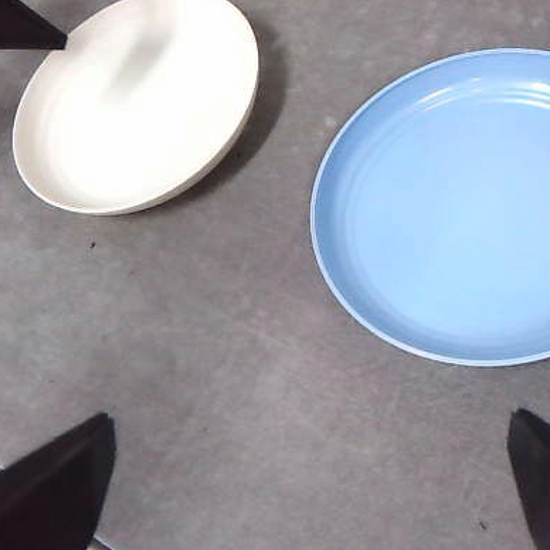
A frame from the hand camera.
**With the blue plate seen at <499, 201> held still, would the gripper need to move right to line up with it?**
yes

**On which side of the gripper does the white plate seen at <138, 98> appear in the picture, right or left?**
left

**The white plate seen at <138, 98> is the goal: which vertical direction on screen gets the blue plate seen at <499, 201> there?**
up

